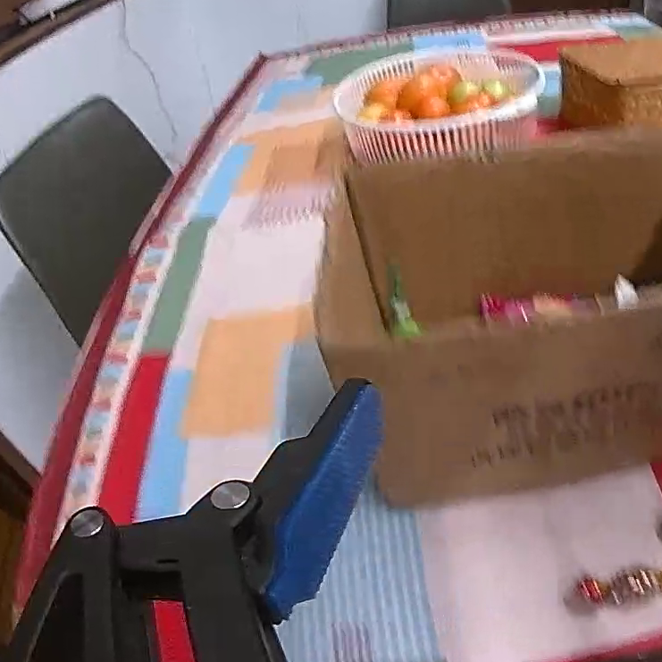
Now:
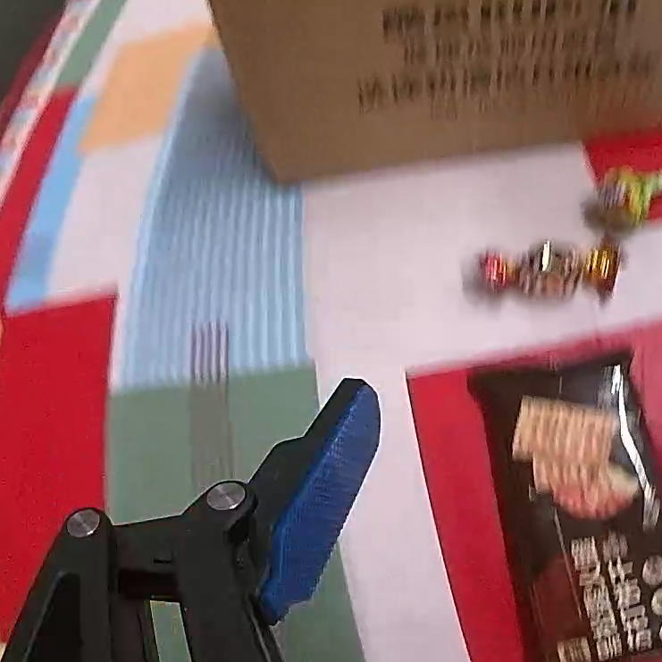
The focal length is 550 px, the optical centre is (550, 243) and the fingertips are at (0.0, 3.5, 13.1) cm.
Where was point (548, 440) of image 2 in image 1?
out of view
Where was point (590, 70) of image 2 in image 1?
[661, 420]
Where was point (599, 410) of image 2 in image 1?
out of view
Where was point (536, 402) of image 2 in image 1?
out of view
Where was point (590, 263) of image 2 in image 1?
out of view
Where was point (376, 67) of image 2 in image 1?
[485, 442]
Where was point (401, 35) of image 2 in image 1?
[507, 422]
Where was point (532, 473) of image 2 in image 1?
out of view
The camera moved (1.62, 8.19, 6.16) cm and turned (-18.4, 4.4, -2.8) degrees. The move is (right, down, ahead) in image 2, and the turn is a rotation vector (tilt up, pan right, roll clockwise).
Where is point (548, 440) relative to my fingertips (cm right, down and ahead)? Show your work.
Match in image 1: out of view, so can't triangulate
Estimated depth ≈ 18.5 cm
Right of the camera ≈ -0.1 cm
Down from the camera ≈ 6.9 cm
From the fingertips = (right, down, depth) − fingertips = (-0.1, 6.9, 18.5) − (0.0, 3.5, 13.1) = (-0.1, 3.4, 5.4) cm
Between the fingers? no
